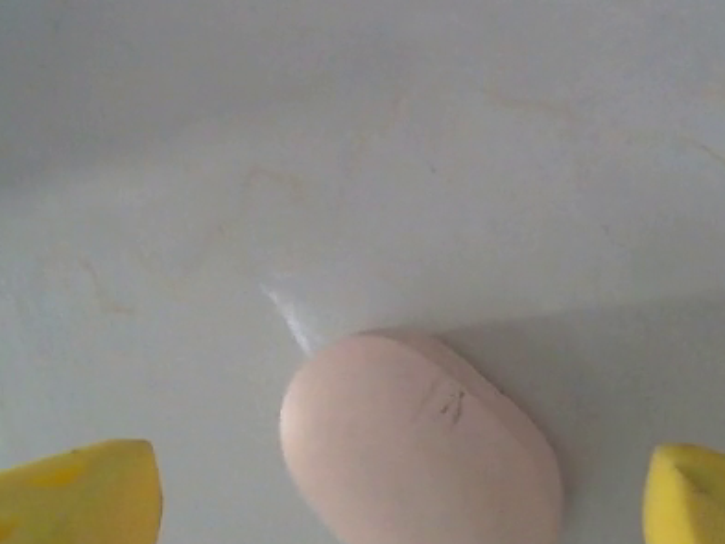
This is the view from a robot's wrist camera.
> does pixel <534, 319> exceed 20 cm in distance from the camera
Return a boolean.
false
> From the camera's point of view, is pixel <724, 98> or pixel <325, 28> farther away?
pixel <325, 28>
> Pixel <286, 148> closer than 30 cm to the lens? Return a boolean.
true
